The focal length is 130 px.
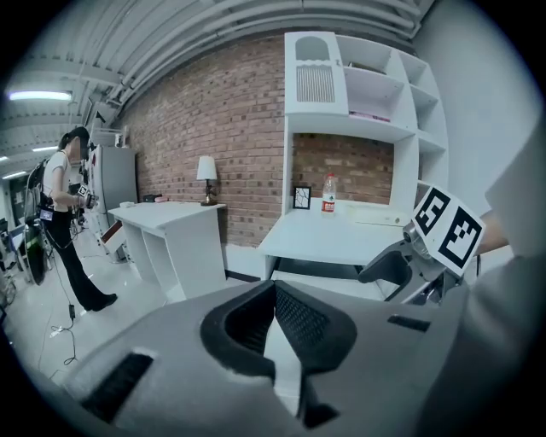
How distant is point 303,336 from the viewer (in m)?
0.06

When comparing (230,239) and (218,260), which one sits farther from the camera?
(230,239)

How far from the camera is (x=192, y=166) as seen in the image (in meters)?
1.05

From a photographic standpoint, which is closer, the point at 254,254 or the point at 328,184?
the point at 328,184

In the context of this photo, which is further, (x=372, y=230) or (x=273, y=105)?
(x=273, y=105)

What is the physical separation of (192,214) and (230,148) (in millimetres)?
596

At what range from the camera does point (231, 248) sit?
1.16 metres

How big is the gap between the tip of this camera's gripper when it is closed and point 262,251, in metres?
0.21

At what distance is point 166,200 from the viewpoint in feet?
3.94

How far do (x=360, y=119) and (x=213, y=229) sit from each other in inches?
45.52

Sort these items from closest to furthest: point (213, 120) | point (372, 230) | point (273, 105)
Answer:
point (372, 230)
point (273, 105)
point (213, 120)

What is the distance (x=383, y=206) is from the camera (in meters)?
0.70

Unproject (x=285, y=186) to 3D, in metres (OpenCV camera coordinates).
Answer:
(0.059, -0.154, 0.609)

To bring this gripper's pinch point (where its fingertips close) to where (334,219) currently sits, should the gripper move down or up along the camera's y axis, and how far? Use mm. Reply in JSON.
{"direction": "up", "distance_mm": 46}

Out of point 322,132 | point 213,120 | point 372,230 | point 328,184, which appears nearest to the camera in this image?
point 372,230

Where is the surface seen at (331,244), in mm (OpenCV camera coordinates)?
(168, 76, 349)

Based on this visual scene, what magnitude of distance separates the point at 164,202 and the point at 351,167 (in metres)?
1.75

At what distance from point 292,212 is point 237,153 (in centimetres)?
64.3

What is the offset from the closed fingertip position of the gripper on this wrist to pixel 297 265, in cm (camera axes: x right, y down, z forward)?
(9.5, 14.6, 41.5)

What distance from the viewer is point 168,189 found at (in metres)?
1.19

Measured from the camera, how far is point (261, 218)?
102.5 cm

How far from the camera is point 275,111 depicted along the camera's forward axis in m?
0.79

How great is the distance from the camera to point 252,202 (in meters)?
1.01

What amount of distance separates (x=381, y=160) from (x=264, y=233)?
1062 millimetres

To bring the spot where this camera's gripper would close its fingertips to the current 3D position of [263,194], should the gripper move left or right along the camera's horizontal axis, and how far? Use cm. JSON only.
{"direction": "left", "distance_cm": 8.4}

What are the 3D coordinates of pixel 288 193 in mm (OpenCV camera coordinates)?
(94, -151, 764)

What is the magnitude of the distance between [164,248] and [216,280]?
507 millimetres
